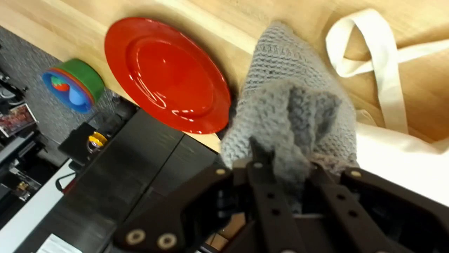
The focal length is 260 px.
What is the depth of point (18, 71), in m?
3.547
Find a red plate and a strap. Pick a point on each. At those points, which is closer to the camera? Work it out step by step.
Red plate: at (167, 74), depth ≈ 46.5 cm
Strap: at (367, 18), depth ≈ 25.4 cm
Compare the depths: 25.4 < 46.5
Closer to the camera: strap
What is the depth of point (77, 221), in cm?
194.1
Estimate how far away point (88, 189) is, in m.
2.057
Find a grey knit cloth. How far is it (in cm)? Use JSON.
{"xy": [296, 111], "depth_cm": 13.7}
